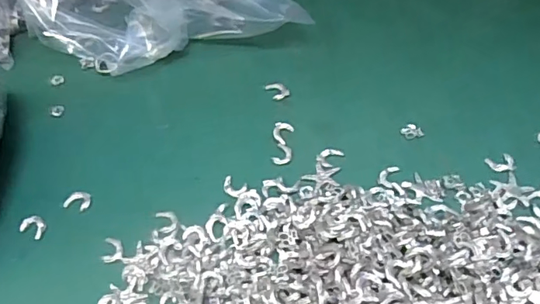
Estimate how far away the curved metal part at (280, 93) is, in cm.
44.2
